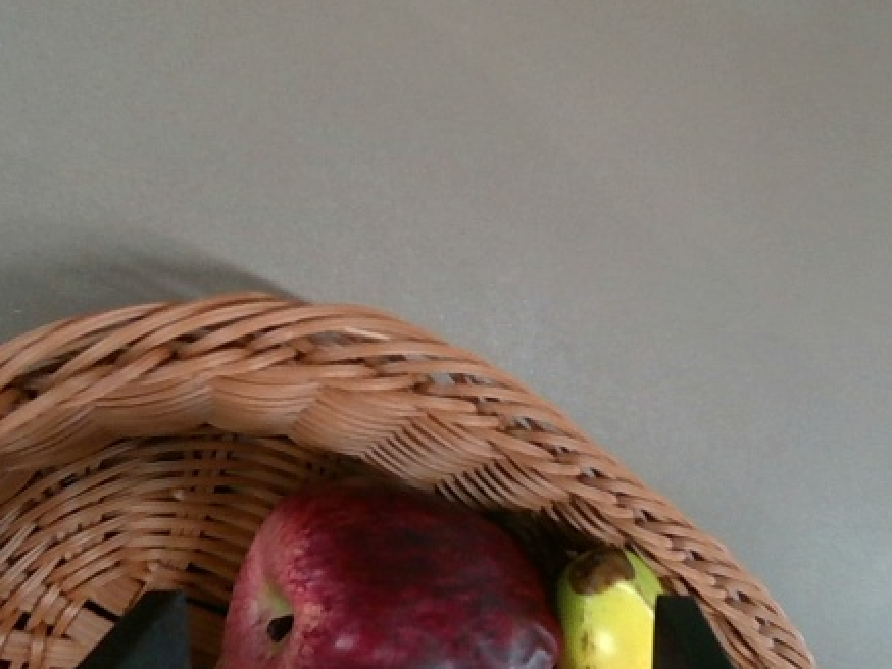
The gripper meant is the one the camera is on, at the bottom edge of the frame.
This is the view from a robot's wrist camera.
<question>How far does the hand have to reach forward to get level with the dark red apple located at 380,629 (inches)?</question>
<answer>Something like 0.6 inches.</answer>
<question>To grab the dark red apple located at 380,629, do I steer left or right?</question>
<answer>Left, as far as I can tell.</answer>
